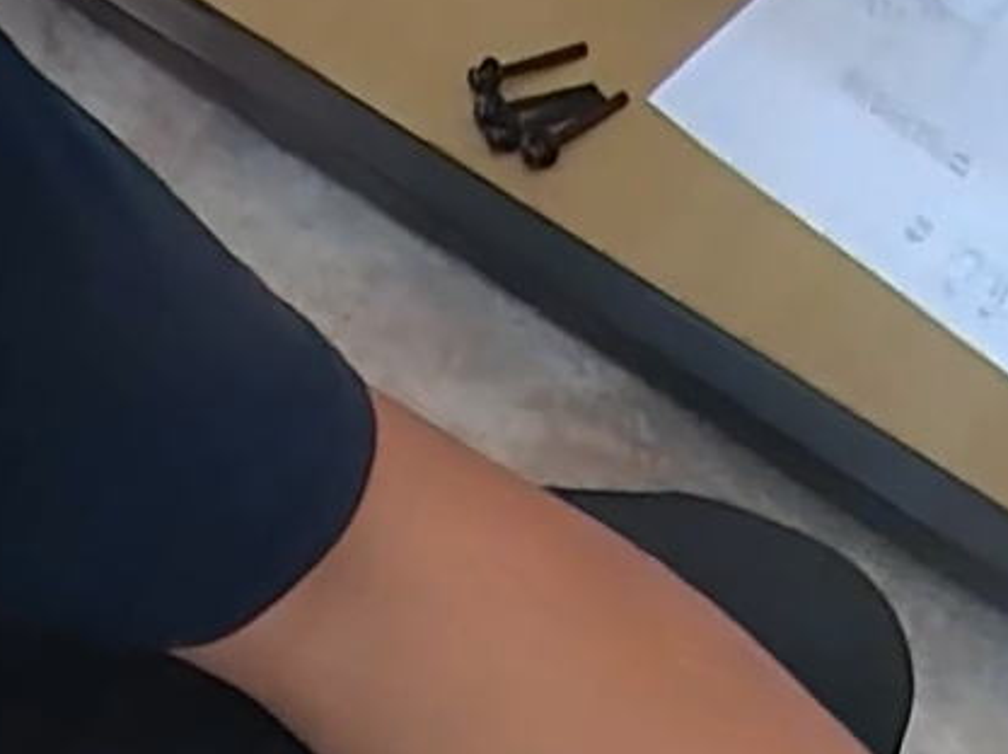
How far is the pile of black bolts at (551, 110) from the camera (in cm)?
60.0
